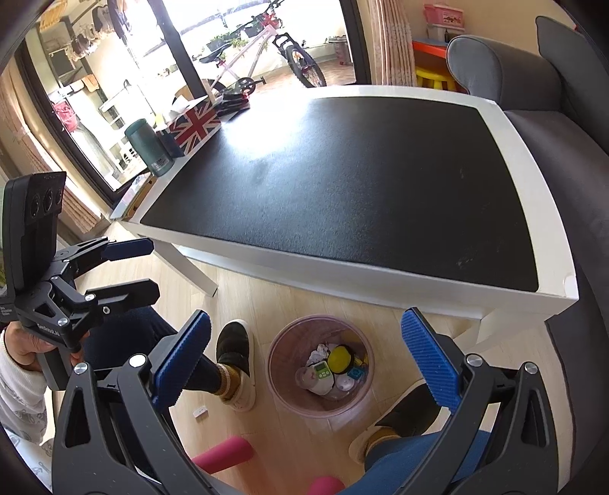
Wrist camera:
[INFO] true distance the pink bin near <280, 375> to the crumpled white tissue near <319, 350> (centimetres): 16.3
[INFO] depth at the pink bin near <280, 375> (centimetres): 45.0
[INFO] the green cup near <149, 147> z distance from camera (centimetres): 42.9
[INFO] closest to lens, the small white scrap near <201, 411> or the table near <381, 171>: table
[INFO] camera-to-small green-and-white gadget near <322, 373> distance (centimetres): 54.1
[INFO] Euclidean distance the green cup near <149, 147> to the small white scrap near <201, 411> (centimetres): 77.0
